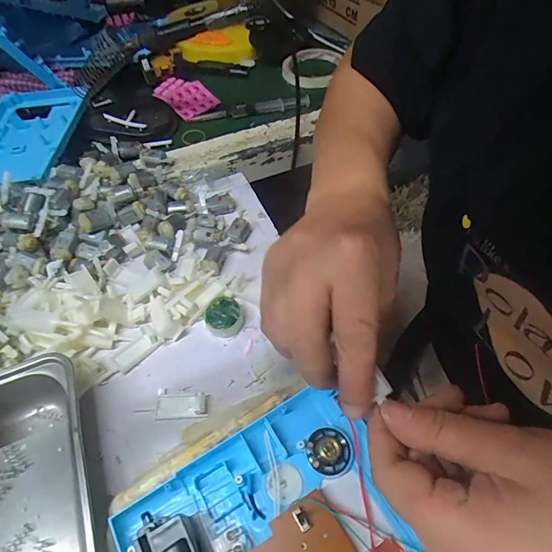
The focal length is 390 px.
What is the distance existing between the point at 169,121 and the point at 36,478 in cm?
41.7

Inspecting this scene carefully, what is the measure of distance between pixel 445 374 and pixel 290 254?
22.5cm

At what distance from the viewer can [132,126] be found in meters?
0.49

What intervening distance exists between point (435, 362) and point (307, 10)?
572 mm

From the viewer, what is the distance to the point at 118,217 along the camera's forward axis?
0.41 metres

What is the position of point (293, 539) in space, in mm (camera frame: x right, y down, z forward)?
(10, 153, 229)

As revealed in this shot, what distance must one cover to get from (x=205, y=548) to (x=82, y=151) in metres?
0.44

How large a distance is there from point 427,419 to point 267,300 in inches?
3.93

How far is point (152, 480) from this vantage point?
0.813 feet

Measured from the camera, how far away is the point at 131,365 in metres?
0.33

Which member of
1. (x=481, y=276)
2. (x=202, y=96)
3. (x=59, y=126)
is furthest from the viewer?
(x=202, y=96)

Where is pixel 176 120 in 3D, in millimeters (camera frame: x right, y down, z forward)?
(-131, -205, 516)

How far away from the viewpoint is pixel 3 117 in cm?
50.8

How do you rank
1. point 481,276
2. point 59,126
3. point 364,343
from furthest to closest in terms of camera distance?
1. point 59,126
2. point 481,276
3. point 364,343

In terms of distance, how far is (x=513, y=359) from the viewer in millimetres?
235

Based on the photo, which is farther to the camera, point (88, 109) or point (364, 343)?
point (88, 109)

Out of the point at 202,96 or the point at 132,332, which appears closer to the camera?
the point at 132,332

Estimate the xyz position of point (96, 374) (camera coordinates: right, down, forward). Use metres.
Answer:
(-0.147, 0.081, 0.323)

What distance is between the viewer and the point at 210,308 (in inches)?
13.61

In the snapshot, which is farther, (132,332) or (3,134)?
(3,134)

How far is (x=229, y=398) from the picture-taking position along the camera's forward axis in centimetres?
31.6

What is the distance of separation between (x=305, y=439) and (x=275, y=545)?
62 millimetres

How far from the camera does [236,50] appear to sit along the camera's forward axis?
24.87 inches
